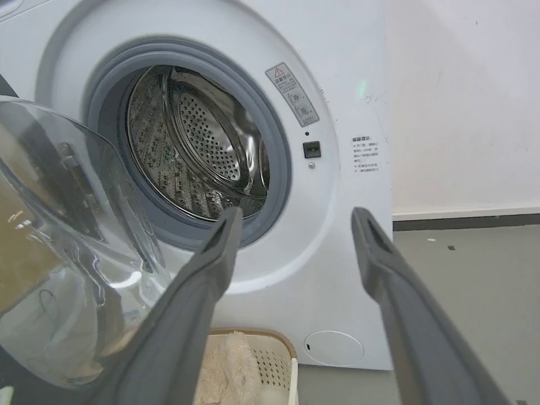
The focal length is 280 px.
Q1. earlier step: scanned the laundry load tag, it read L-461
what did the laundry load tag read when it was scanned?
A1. the laundry load tag read L-461.

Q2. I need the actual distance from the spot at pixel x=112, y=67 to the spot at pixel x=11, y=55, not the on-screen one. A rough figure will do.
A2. 16 centimetres

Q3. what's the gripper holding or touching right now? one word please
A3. nothing

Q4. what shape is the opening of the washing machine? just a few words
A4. round, like a circle

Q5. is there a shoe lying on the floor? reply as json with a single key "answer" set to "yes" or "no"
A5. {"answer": "no"}

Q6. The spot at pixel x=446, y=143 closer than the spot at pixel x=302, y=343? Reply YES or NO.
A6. NO

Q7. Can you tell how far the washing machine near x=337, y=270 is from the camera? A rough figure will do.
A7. 43 centimetres

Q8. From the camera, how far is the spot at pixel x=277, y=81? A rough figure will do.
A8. 34 centimetres

